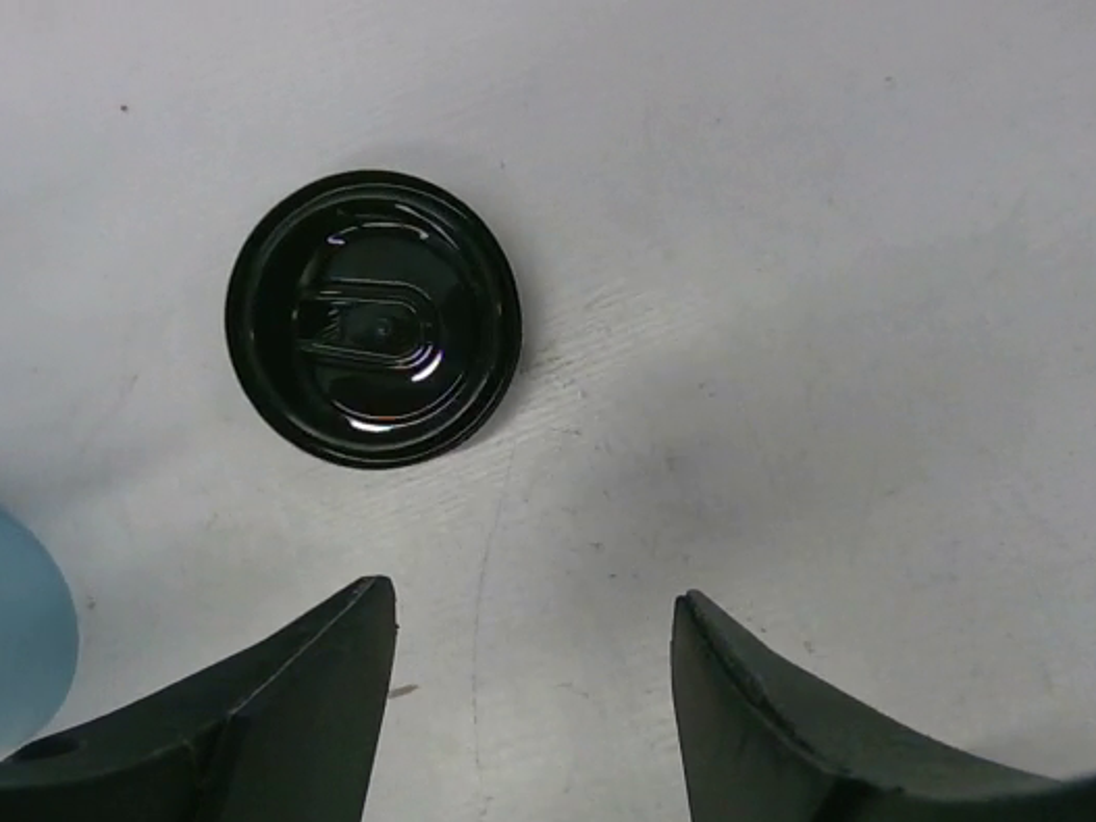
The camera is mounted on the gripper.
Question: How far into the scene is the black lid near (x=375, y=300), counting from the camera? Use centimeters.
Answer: 26.1

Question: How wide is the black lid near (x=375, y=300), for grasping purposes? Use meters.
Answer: 0.089

